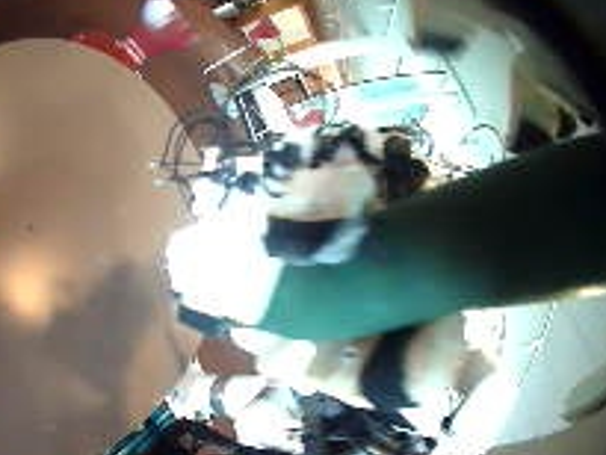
From where this photo was taken, how far away is the spot at pixel (78, 211) (mm)? -> 260
Distance from camera to the spot at pixel (220, 364): does it exceed 1000 millimetres? Yes or no? -> yes
Can you tell how far the spot at pixel (110, 193) is from the camera (mm)? -> 332
how about the spot at pixel (99, 152), is it farther than 700 millimetres from the camera
Yes or no? -> no
